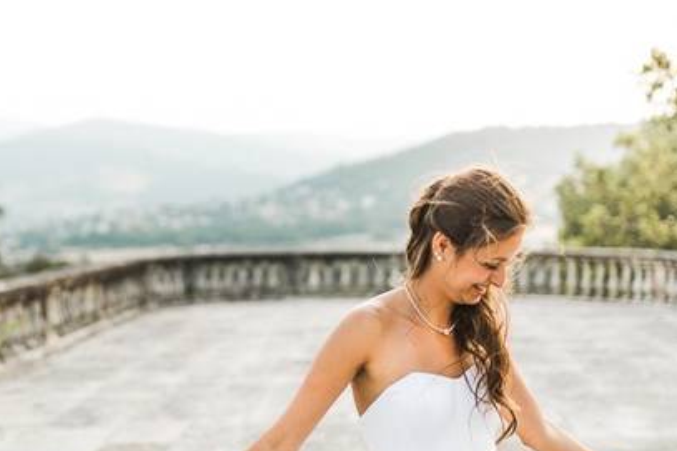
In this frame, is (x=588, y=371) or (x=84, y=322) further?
(x=84, y=322)

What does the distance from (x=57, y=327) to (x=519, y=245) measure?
1333cm

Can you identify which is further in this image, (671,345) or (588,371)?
(671,345)

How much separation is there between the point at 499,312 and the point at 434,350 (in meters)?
0.19

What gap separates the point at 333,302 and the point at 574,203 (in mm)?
33303

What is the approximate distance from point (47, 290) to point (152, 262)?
22.0ft

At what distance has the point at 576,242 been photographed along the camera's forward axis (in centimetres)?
5251

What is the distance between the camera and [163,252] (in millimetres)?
23657

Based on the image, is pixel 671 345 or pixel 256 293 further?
pixel 256 293

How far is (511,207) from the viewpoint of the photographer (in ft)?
10.1

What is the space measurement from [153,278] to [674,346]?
9316 mm

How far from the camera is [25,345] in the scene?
569 inches

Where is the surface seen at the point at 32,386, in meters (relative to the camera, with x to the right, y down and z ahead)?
(-2.73, 1.45, 12.38)

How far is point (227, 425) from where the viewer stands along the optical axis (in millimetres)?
10211

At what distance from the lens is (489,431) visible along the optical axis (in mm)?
3253

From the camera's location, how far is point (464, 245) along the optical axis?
307cm

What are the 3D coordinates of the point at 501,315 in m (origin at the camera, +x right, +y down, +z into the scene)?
(0.36, 0.20, 3.24)

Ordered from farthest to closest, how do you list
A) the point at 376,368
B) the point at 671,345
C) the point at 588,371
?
the point at 671,345
the point at 588,371
the point at 376,368

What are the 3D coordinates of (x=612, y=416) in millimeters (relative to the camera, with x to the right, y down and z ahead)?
(2003, 1408, 10695)

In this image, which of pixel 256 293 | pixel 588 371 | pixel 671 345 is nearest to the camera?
pixel 588 371

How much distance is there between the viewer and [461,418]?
316 centimetres

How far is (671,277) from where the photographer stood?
831 inches

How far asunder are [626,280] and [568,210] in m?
34.0
